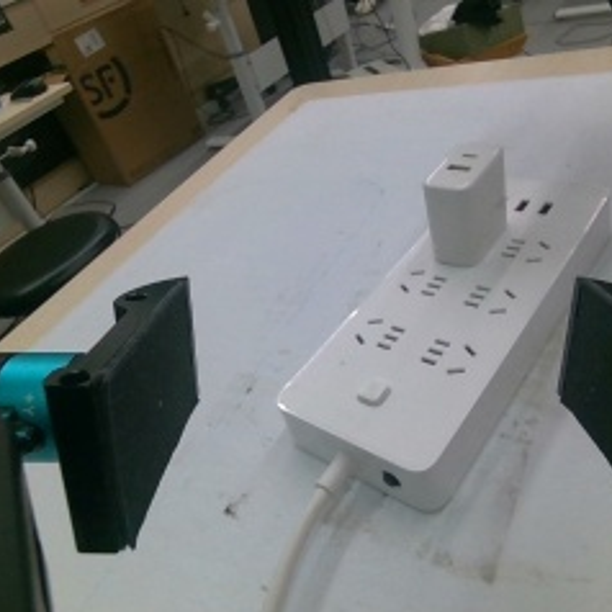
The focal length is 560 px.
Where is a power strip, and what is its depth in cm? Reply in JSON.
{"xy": [399, 394], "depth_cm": 24.6}
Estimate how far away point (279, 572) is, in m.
0.22
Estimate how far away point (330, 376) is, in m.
0.27
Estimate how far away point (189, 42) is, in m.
2.55
